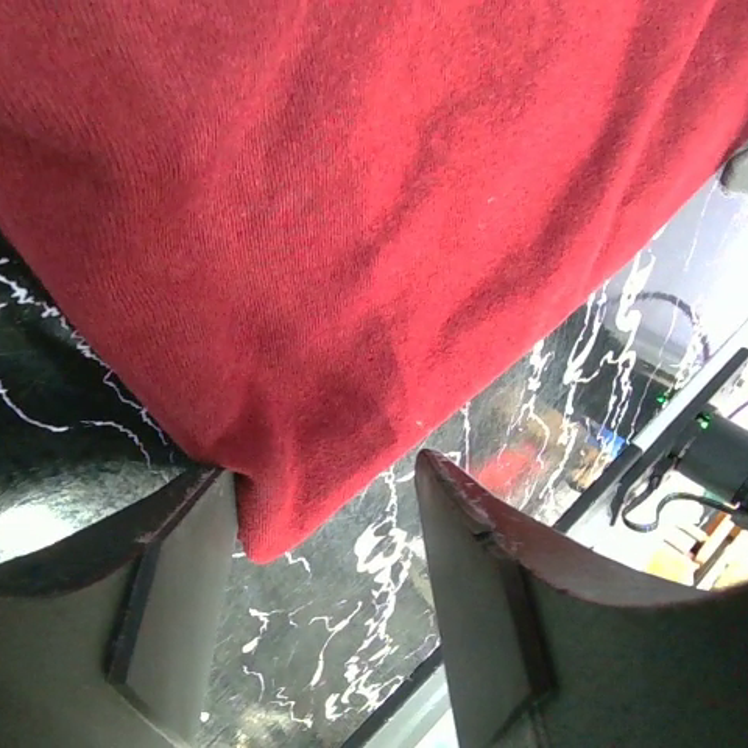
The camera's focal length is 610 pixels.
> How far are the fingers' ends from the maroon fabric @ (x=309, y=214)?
0.059 meters
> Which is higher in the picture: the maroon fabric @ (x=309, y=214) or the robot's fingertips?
the maroon fabric @ (x=309, y=214)
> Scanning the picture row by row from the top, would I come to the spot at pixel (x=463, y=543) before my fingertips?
no
